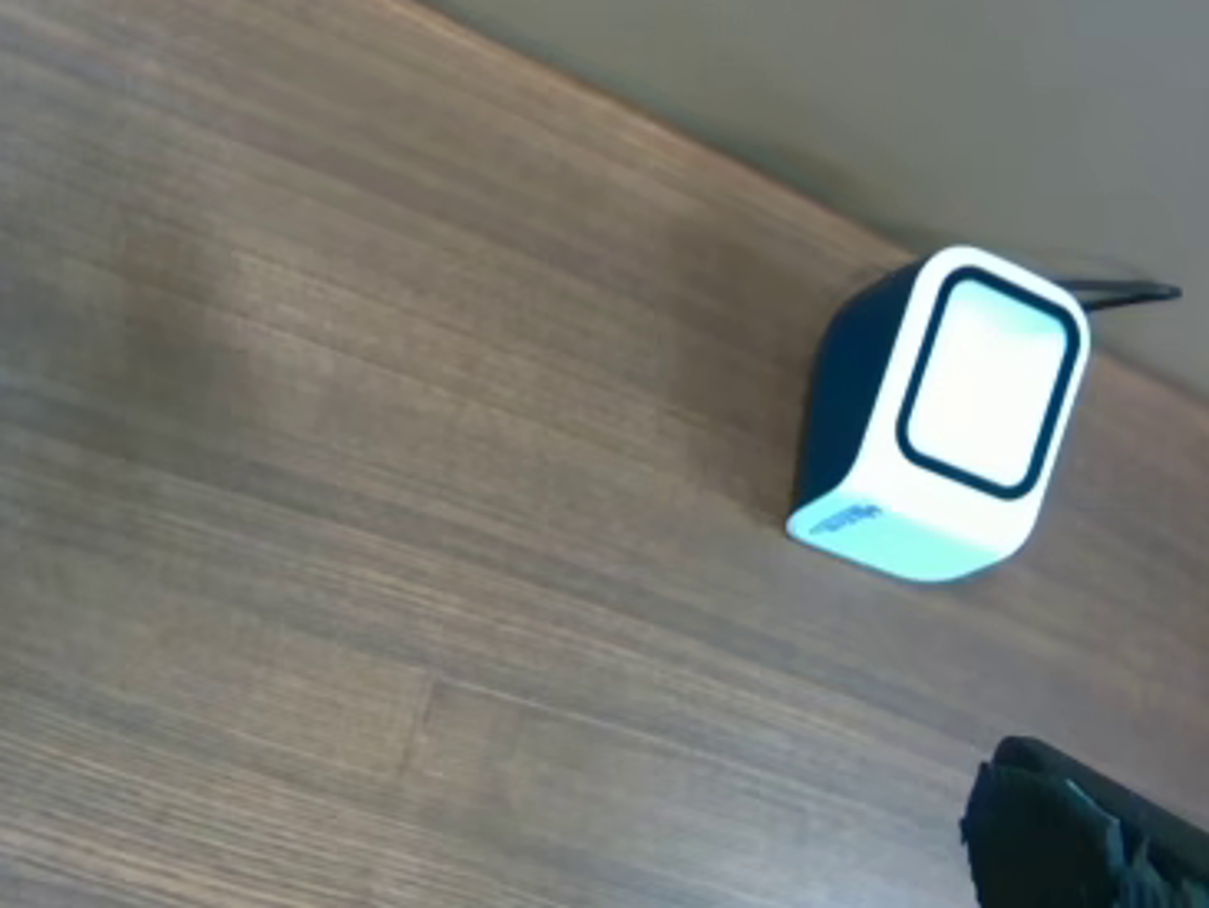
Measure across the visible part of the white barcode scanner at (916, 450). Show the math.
Real span ~ 14.0 cm
Edge pixels: (850, 560), (1027, 269)
Apparent span = sqrt((1027 - 850)**2 + (560 - 269)**2) = 341 px
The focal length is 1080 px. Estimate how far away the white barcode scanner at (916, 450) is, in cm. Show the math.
Distance = focal length * real span / apparent span = 1080 * 14.0 / 341 = 44.3 cm
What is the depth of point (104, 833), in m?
0.35
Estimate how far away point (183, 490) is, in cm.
39.4
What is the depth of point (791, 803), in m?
0.44
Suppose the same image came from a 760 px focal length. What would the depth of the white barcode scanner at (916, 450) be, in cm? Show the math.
Distance = focal length * real span / apparent span = 760 * 14.0 / 341 = 31.2 cm
